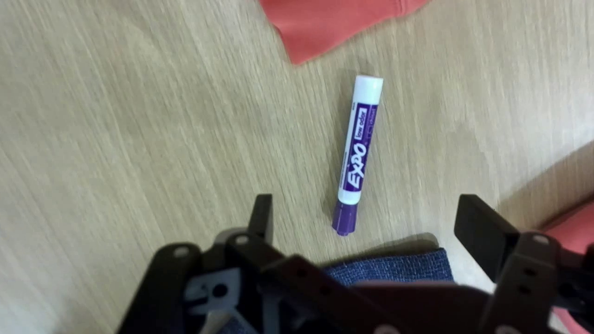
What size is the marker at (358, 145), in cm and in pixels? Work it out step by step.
True size ~ 11.6 cm
Edges: (343, 236), (370, 76)
Apparent size = sqrt((370 - 343)**2 + (236 - 76)**2) = 162 px
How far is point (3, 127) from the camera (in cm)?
23.8
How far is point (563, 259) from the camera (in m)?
0.111
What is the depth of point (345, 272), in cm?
27.8
